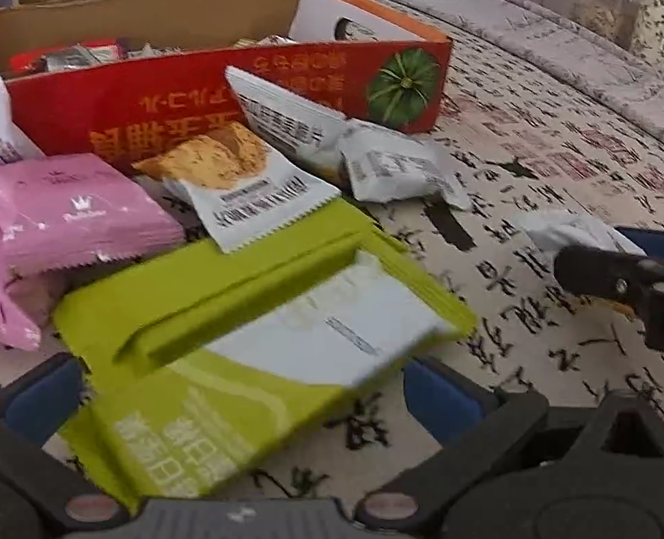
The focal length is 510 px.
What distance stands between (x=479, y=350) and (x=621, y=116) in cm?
41.1

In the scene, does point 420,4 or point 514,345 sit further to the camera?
point 420,4

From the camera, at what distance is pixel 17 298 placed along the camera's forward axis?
0.160m

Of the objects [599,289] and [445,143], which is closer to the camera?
[599,289]

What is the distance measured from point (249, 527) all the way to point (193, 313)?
0.389 ft

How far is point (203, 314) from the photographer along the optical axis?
169 millimetres

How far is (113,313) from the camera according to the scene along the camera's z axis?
166 mm

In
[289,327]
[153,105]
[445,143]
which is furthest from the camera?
[445,143]

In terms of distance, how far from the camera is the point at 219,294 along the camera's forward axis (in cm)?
17.6

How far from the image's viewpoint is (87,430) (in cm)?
12.5

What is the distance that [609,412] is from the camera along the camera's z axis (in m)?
0.086

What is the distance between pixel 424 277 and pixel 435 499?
0.452 feet

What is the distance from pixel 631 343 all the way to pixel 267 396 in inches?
6.93

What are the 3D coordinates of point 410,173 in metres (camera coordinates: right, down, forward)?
(0.041, -0.049, 0.259)

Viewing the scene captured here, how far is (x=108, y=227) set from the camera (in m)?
0.181

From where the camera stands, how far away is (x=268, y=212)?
209 millimetres

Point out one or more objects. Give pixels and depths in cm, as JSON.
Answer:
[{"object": "white printed packet", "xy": [566, 230], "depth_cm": 19.7}, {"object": "red cardboard box", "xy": [184, 111], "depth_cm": 25.2}, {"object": "green-and-white snack packet", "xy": [227, 405], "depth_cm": 14.1}]

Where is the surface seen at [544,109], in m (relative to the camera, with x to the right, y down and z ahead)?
(0.204, -0.143, 0.434)
